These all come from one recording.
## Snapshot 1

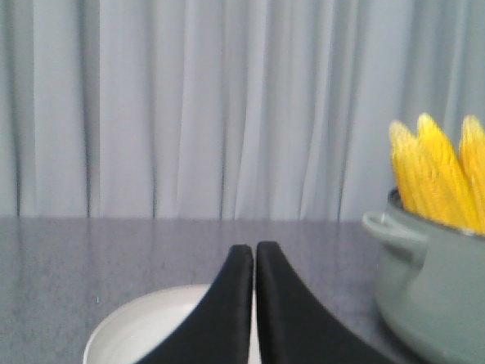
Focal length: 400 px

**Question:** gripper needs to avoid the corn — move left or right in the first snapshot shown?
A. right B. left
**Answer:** B. left

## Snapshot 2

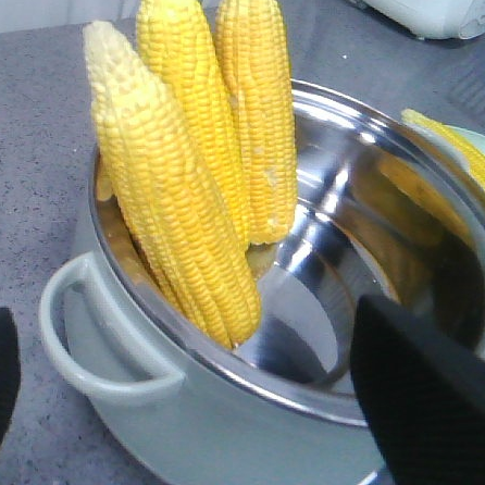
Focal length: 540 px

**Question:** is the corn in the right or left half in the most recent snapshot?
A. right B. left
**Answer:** B. left

